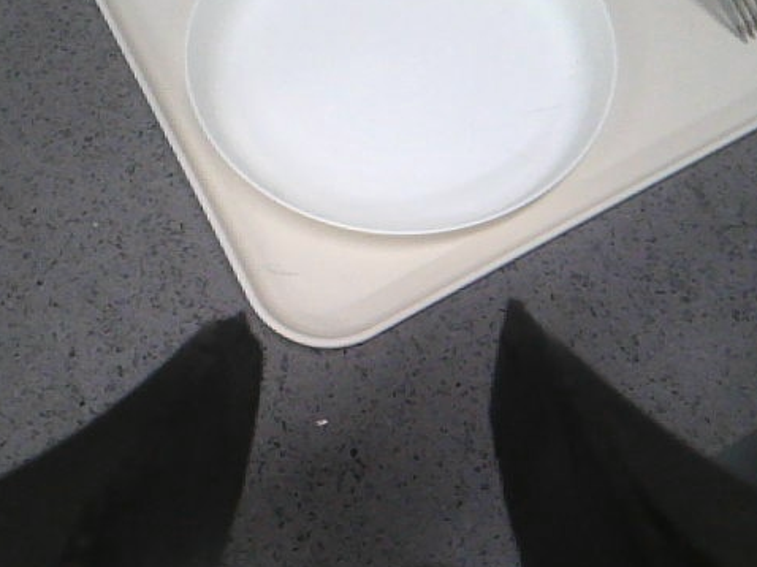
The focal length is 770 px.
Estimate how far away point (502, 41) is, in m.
0.356
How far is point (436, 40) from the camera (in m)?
0.357
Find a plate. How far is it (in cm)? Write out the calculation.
Position in the image: (401, 46)
Opposite edges: (187, 60), (615, 60)
Apparent size = 615 - 187 = 428 px
Physical size ≈ 18.4 cm
Distance = focal length × physical size / apparent size = 770 × 18.4 / 428 = 33.1 cm
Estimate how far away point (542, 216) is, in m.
0.318
